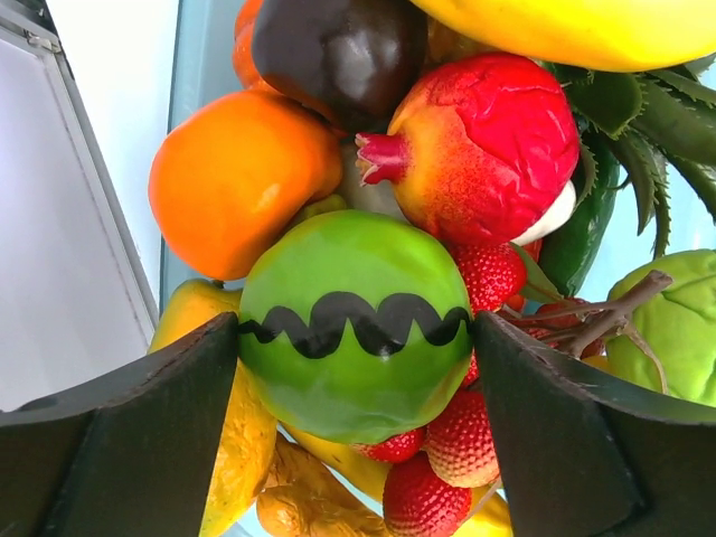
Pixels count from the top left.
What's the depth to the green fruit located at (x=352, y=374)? About 4.7 in.
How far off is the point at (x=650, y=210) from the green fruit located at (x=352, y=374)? About 5.5 in.
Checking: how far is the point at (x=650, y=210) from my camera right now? About 6.7 in.
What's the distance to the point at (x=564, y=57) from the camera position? About 5.2 in.
